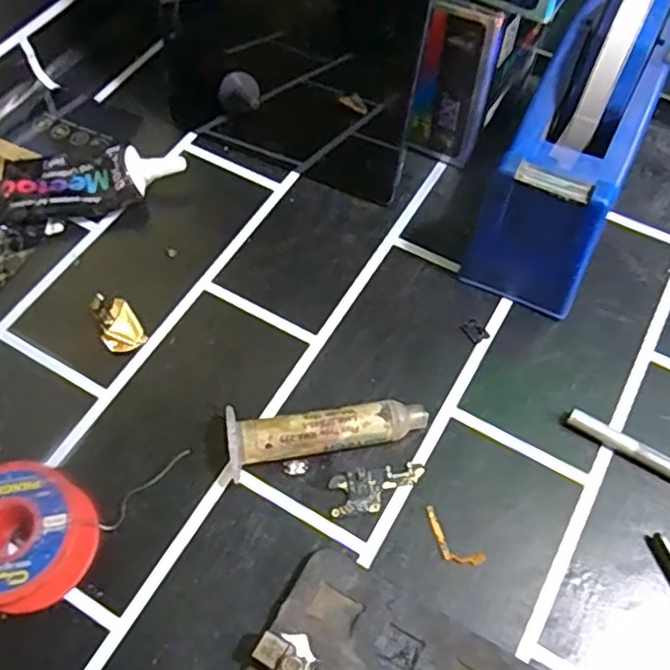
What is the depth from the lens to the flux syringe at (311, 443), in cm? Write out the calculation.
Opposite edges: (226, 434), (427, 426)
Actual size across the view: about 8.8 cm
Size in pixels = sqrt((427 - 226)^2 + (434 - 426)^2) = 201 px
Focal length: about 660 px
Distance = focal length * actual size / size in pixels = 660 * 8.8 / 201 = 28.9 cm
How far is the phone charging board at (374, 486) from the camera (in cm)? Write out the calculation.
Opposite edges: (327, 485), (425, 471)
Actual size across the view: about 4.3 cm
Size in pixels = sqrt((425 - 327)^2 + (485 - 471)^2) = 99 px
Distance = focal length * actual size / size in pixels = 660 * 4.3 / 99 = 28.7 cm
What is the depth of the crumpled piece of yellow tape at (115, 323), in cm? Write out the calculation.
Opposite edges: (98, 292), (128, 353)
Actual size across the view: about 3.4 cm
Size in pixels = sqrt((128 - 98)^2 + (353 - 292)^2) = 68 px
Distance = focal length * actual size / size in pixels = 660 * 3.4 / 68 = 33.0 cm
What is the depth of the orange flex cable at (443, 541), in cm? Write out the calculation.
Opposite edges: (425, 509), (482, 564)
Actual size across the view: about 3.3 cm
Size in pixels = sqrt((482 - 425)^2 + (564 - 509)^2) = 79 px
Distance = focal length * actual size / size in pixels = 660 * 3.3 / 79 = 27.6 cm
